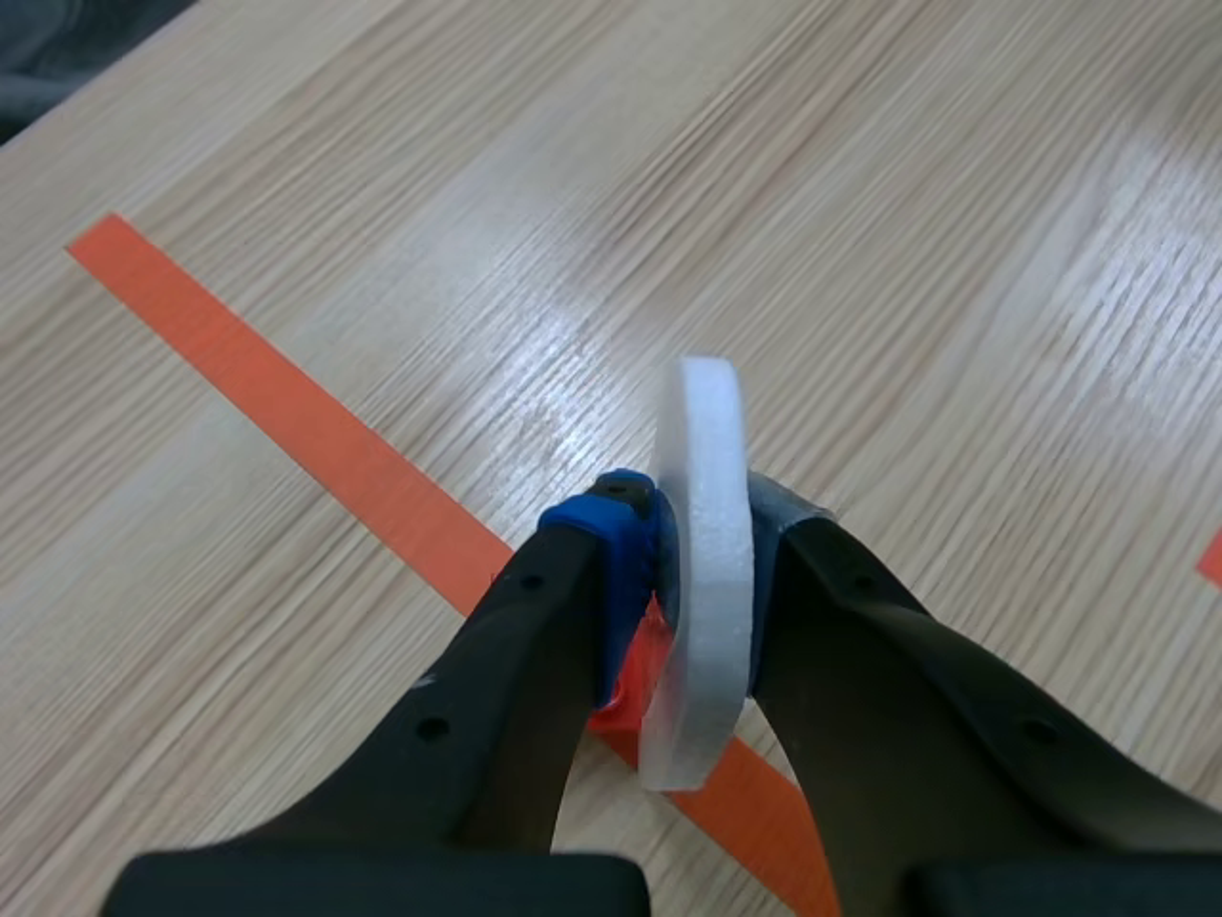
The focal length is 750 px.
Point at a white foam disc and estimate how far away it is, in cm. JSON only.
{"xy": [695, 447], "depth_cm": 10.2}
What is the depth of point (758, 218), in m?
0.227
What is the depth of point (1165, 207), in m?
0.213
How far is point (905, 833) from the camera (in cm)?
7.7
